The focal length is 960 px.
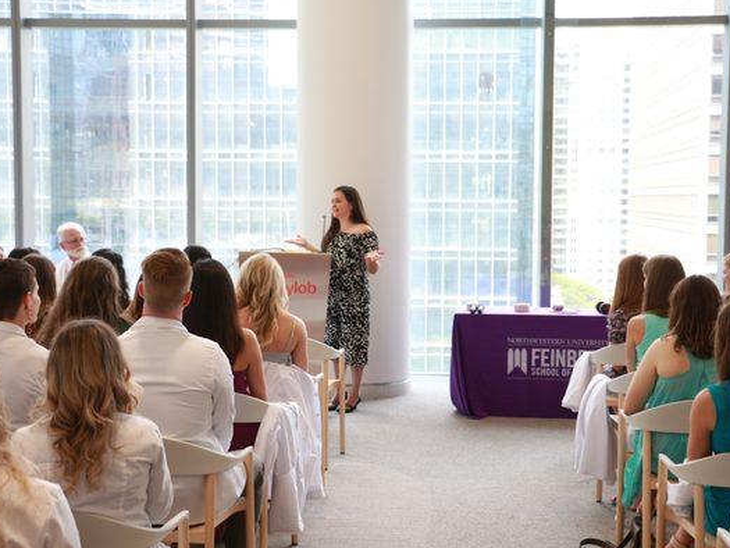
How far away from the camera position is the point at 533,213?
8.53 m

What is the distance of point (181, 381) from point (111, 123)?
5.88m

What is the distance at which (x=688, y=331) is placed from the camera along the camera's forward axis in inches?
153

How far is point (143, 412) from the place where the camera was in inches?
131

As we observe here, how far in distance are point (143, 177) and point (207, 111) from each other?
833 mm

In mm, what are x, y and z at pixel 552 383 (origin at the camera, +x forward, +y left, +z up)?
(7129, -1400, -814)

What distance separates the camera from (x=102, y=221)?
8.73 metres

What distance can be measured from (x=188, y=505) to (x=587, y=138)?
6.09 meters

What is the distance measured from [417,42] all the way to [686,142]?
251 centimetres

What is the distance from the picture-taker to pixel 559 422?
7.07 meters

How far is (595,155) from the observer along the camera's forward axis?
334 inches

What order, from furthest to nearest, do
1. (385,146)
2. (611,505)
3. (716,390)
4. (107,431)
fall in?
(385,146) > (611,505) > (716,390) > (107,431)

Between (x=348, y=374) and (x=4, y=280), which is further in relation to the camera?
(x=348, y=374)

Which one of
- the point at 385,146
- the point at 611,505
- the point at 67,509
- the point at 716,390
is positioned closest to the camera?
the point at 67,509

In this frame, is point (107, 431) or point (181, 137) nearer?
point (107, 431)

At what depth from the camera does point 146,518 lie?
2.73m

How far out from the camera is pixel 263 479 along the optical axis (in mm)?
3867

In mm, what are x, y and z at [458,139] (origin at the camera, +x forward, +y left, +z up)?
(8553, -833, 1200)

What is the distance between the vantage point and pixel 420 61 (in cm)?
853

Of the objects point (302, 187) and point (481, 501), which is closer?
point (481, 501)

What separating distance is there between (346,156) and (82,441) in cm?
522

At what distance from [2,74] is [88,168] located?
44.5 inches

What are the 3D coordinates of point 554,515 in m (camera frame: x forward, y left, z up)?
(4.99, -0.99, -1.26)
